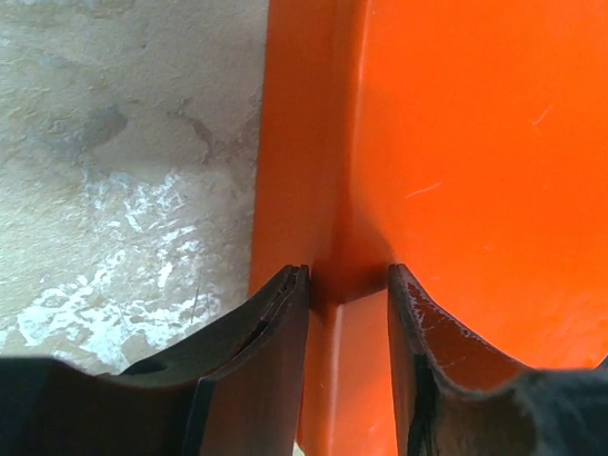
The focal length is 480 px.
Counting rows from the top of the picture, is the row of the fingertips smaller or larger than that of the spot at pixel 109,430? Smaller
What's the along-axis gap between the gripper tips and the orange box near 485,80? ~4.2 centimetres
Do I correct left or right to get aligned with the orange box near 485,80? Right
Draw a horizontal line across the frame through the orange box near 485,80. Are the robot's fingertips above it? No
